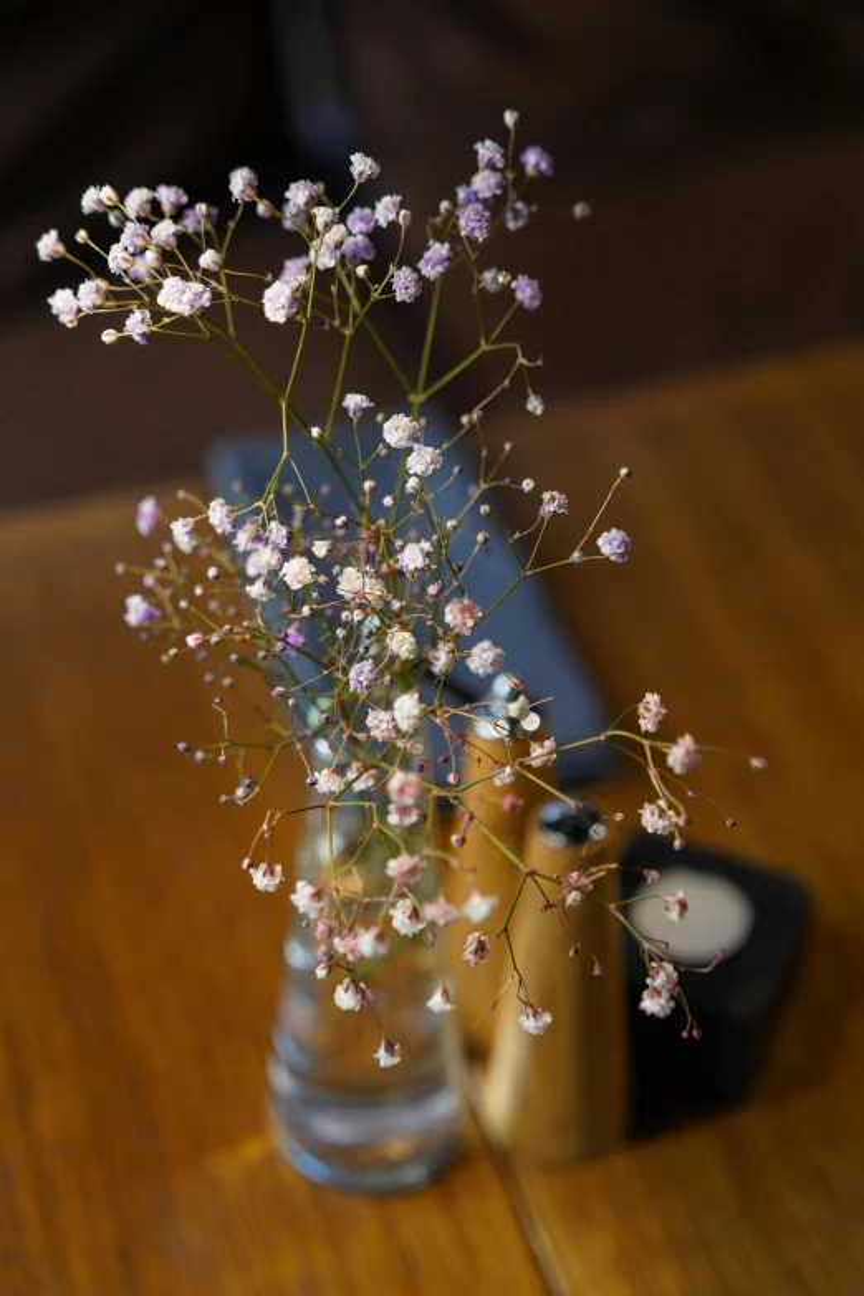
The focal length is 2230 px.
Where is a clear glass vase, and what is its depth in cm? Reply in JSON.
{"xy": [341, 1046], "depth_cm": 71.9}
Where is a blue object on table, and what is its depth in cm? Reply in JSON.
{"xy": [480, 580], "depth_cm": 100.4}
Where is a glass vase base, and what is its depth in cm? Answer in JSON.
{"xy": [364, 1136], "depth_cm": 73.9}
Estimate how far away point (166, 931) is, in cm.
83.4
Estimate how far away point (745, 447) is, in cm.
107.6
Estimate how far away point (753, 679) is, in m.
0.94
